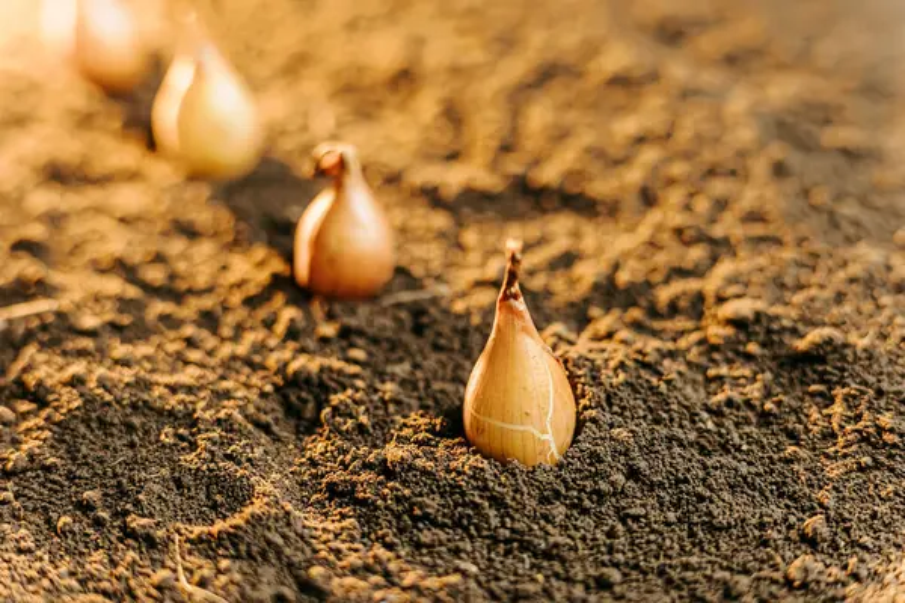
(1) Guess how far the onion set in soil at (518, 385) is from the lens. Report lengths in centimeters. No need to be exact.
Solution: 25 centimeters
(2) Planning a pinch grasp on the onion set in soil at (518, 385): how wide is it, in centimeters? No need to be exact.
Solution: 2 centimeters
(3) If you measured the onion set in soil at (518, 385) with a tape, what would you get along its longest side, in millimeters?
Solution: 39 millimeters
